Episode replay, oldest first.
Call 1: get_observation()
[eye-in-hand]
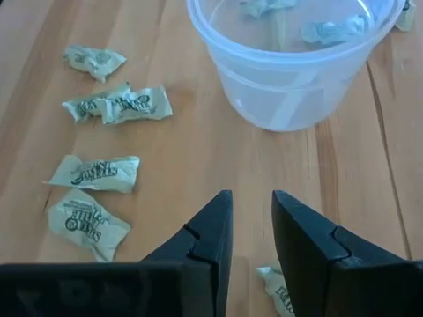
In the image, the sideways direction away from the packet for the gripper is right.
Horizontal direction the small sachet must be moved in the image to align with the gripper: right.
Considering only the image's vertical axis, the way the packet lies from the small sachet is down.
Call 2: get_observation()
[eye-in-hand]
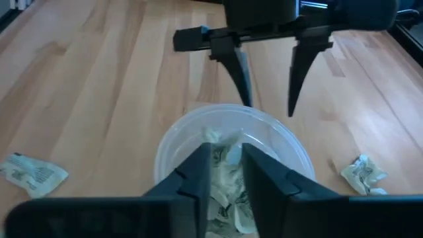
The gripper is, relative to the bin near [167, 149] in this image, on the right.
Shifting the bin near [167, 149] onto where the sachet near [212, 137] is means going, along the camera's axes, 29 millimeters to the right, 5 millimeters up and 27 millimeters forward.
